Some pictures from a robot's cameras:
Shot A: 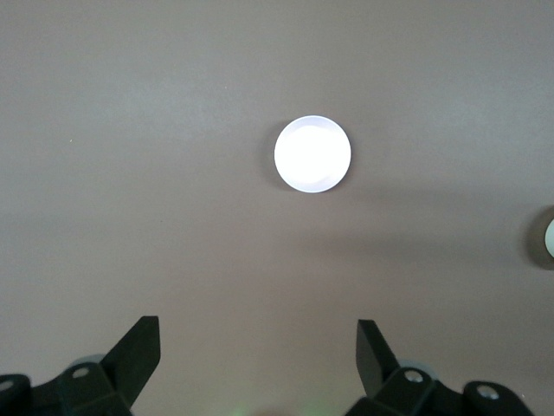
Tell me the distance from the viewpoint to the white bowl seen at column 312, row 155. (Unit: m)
0.560
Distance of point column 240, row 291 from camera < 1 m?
yes
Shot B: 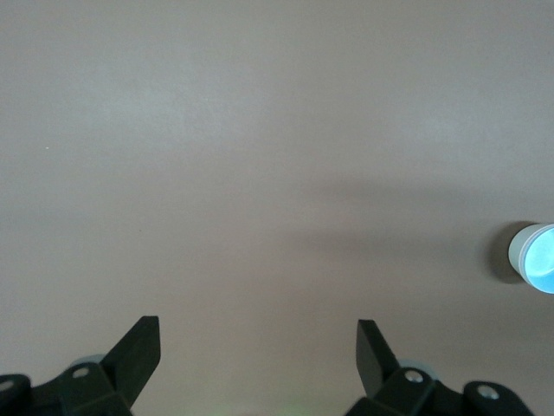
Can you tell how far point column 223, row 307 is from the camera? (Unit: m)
0.624
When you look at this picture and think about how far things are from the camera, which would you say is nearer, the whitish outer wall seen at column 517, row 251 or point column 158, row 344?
point column 158, row 344
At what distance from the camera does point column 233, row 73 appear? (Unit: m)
0.553
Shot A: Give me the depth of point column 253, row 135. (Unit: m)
0.567
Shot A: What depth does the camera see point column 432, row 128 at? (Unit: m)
0.554
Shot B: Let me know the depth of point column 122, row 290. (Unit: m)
0.615
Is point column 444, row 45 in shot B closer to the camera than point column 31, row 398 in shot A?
no
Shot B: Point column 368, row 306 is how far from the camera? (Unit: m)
0.626
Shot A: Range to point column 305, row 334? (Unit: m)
0.626
